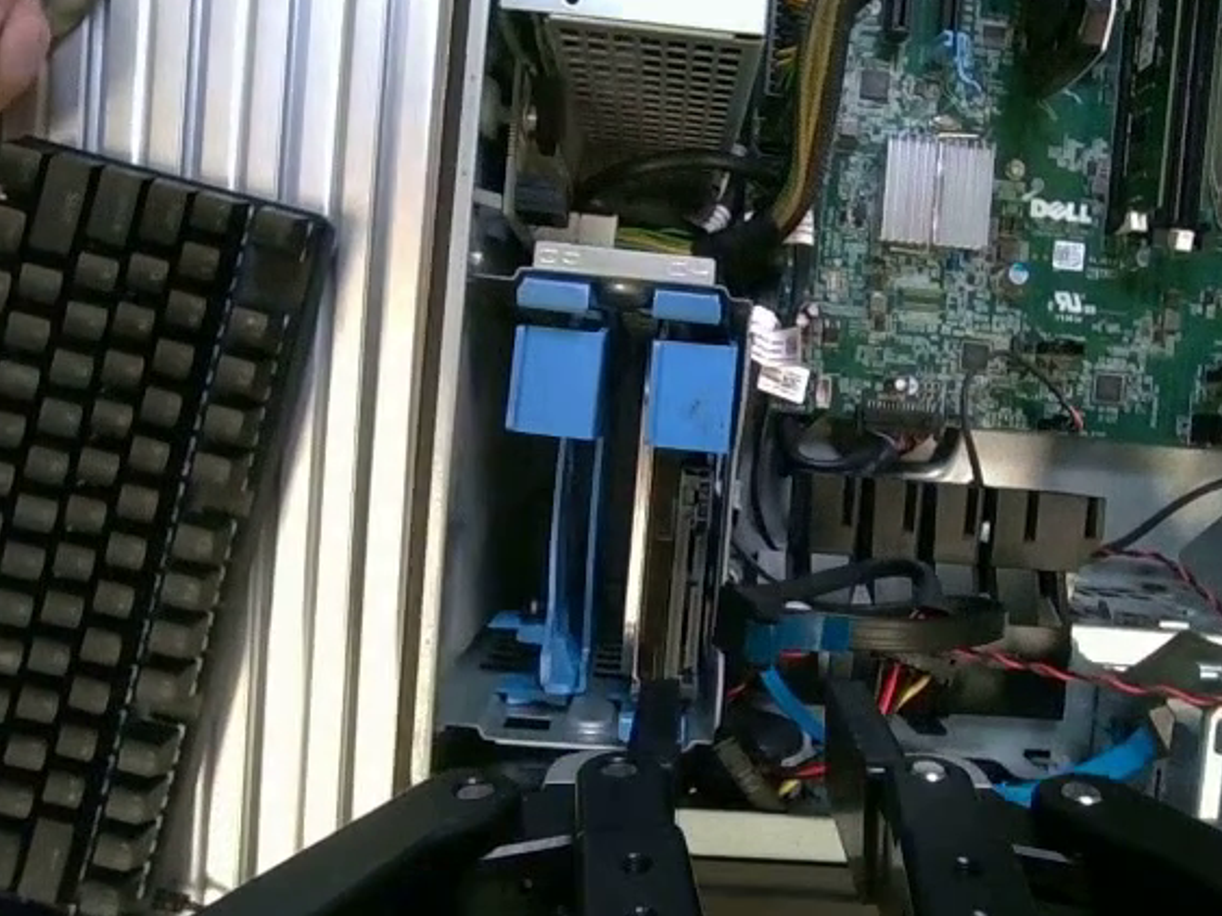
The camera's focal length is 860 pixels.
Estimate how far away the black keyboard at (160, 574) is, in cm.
34.4
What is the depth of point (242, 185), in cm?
36.2
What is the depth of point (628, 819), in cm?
9.4
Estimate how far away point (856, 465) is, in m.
0.340
